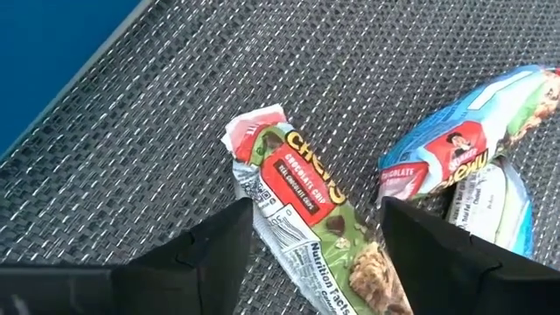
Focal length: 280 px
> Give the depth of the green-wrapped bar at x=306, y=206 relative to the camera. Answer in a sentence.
The distance from the camera to the green-wrapped bar at x=306, y=206 is 100 mm.
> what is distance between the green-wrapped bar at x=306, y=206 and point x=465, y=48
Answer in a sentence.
The actual distance between the green-wrapped bar at x=306, y=206 and point x=465, y=48 is close to 152 mm.
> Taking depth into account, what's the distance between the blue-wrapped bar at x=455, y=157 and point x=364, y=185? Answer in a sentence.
The vector from the blue-wrapped bar at x=455, y=157 to point x=364, y=185 has a length of 41 mm.
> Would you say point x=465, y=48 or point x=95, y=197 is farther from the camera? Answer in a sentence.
Depth comparison of point x=465, y=48 and point x=95, y=197: the farther is point x=465, y=48.
